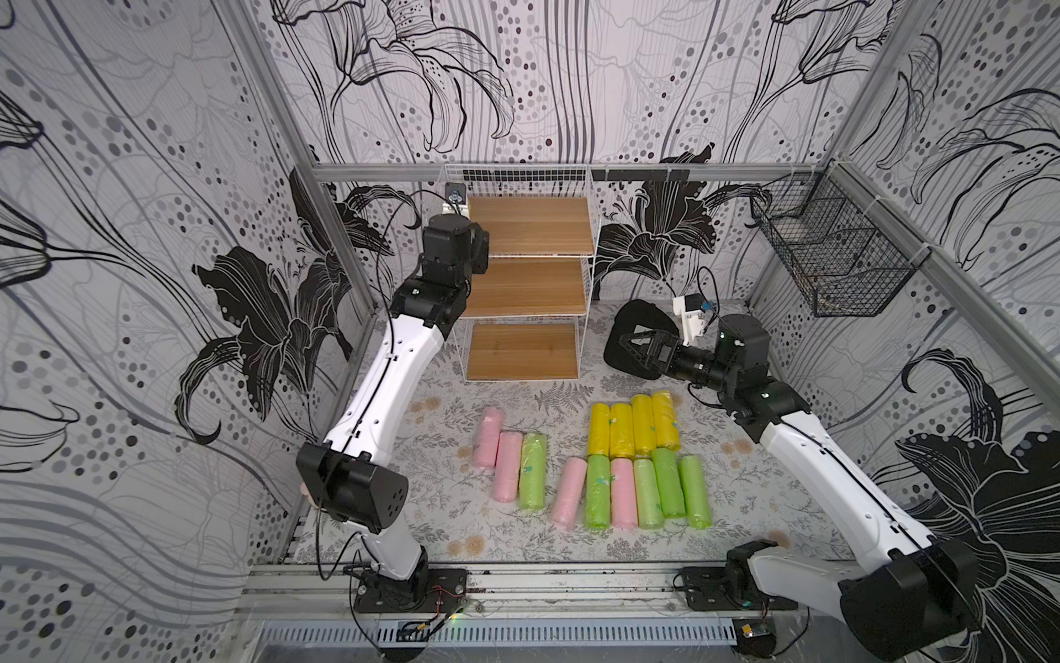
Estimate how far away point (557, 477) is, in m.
0.892
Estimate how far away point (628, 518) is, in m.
0.805
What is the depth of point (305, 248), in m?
0.937
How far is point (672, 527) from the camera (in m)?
0.825
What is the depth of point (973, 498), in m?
0.636
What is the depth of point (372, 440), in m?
0.446
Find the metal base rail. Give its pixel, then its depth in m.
(612, 604), 0.743 m
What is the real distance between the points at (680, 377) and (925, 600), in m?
0.365
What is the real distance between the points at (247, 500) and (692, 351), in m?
0.866
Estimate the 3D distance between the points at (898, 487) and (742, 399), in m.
0.492
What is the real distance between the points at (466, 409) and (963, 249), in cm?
99.5
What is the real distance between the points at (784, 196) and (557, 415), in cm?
77.9
